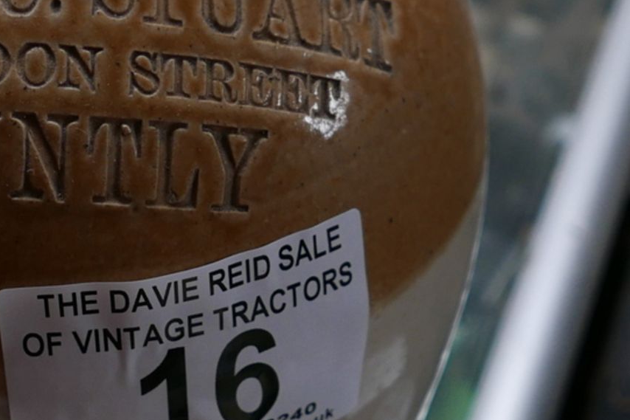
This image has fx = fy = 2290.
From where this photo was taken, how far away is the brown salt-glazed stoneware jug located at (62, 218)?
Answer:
Maybe 45.0 centimeters.
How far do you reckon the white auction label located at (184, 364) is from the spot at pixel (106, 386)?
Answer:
They're about 1.7 centimeters apart.
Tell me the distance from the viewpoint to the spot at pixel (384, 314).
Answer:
About 48.4 centimeters from the camera.
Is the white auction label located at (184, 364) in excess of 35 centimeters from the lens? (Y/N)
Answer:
Y
